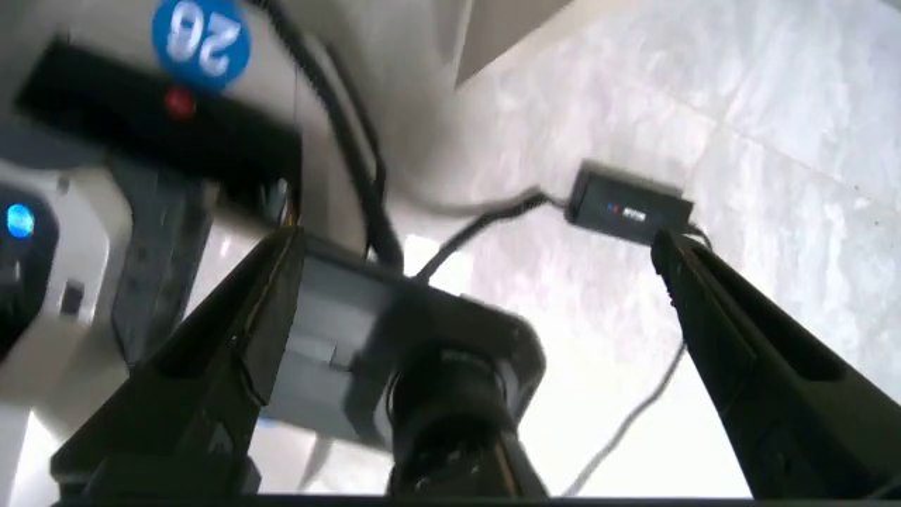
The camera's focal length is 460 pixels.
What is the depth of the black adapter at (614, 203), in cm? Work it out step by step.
Physical size ≈ 21.0 cm
Endpoints: (573, 191), (687, 224)
Size in pixels = √((687 - 573)² + (224 - 191)²) = 119 px
Distance = focal length × physical size / size in pixels = 460 × 21.0 / 119 = 81.2 cm
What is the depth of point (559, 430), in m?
0.958
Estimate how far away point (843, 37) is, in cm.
77.2
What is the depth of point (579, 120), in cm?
78.2
